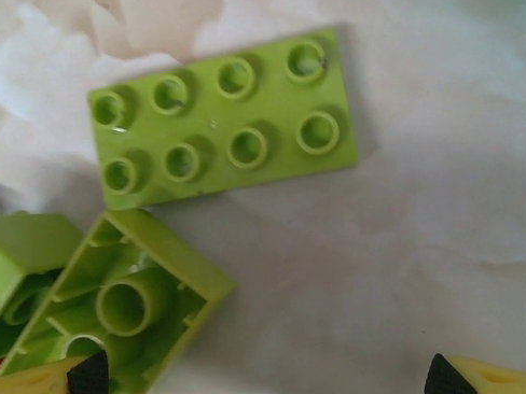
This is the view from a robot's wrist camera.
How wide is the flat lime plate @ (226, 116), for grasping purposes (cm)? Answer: 3.1 cm or so.
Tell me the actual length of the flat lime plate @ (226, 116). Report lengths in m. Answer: Probably 0.062 m.
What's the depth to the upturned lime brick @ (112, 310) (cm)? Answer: The depth is 9.7 cm.
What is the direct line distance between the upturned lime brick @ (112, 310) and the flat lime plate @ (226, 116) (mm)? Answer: ~52 mm
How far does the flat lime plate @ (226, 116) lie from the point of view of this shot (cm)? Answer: The flat lime plate @ (226, 116) sits about 9.9 cm away.
